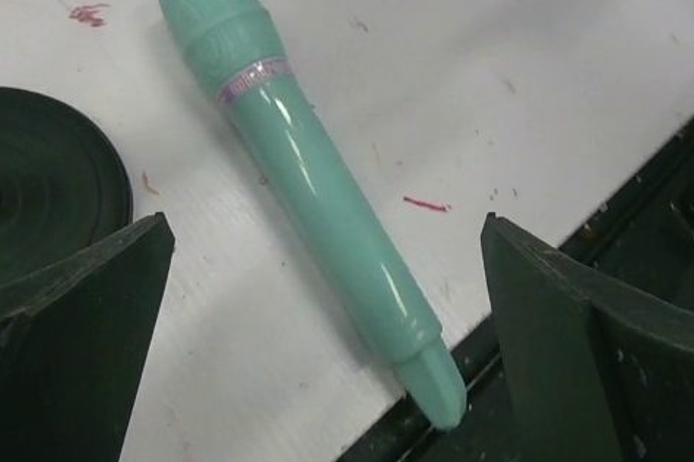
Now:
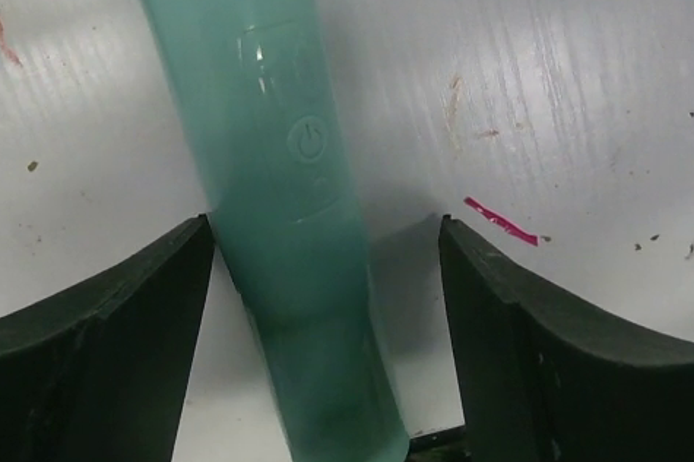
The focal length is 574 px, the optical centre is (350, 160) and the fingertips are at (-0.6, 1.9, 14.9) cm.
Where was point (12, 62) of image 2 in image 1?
[154, 194]
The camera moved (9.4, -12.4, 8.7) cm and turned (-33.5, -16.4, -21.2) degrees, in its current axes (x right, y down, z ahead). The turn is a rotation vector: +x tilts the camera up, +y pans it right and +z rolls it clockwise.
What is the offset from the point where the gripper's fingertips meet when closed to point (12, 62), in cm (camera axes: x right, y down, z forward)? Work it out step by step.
In image 1: (154, 194)
Lens distortion: small
Corrected for the turn = (154, 194) rotated by (33.5, 16.4, 21.2) degrees = (377, -214)
Shift in x = 377 − 12 = 365 px
Pixels from centre = 377 − 350 = 27 px
Depth = (focal length × move right − pixels from centre × move ahead) ÷ shift = (574 × 9.4 − 27 × 8.7) ÷ 365 = (5395.6 − 234.9) ÷ 365 = 5160.7 ÷ 365 = 14.1 cm
Right of the camera = (x − centre x) × depth ÷ focal length = (12 − 350) × 14.1 ÷ 574 = -8.3 cm
Down from the camera = (y − centre y) × depth ÷ focal length = (62 − 160) × 14.1 ÷ 574 = -2.4 cm
Offset = (right, down, depth) − fingertips = (-8.3, -2.4, 14.1) − (-0.6, 1.9, 14.9) = (-7.7, -4.3, -0.8) cm
Would the fingertips close on that exact spot? no
